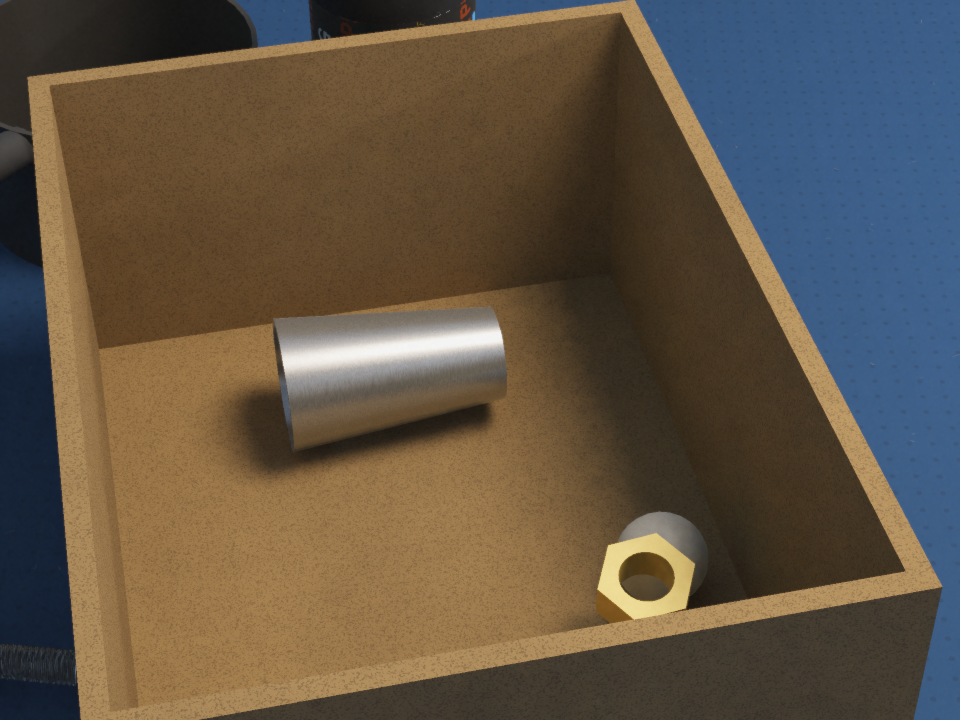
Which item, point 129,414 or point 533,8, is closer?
point 129,414

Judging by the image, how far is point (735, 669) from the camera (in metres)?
0.696

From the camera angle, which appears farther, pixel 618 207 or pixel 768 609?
pixel 618 207

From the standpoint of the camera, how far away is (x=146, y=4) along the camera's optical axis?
116.3 cm

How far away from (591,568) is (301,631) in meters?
0.139

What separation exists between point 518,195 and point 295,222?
0.118 m

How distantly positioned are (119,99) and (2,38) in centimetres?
22.6

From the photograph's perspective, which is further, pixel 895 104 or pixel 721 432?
pixel 895 104

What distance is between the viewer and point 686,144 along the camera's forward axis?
0.893m

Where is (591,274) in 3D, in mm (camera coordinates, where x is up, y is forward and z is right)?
(47, 1083, 61)

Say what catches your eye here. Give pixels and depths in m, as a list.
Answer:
- nut [641, 562]: 0.864 m

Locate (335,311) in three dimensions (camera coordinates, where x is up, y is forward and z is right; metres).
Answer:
(0.026, 1.061, -0.078)

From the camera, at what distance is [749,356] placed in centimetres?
84.6

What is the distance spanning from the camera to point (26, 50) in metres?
1.155

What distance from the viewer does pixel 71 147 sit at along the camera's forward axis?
0.956 meters

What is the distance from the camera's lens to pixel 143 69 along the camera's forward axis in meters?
0.941

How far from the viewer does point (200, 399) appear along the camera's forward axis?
101.3 centimetres

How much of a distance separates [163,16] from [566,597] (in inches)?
18.32
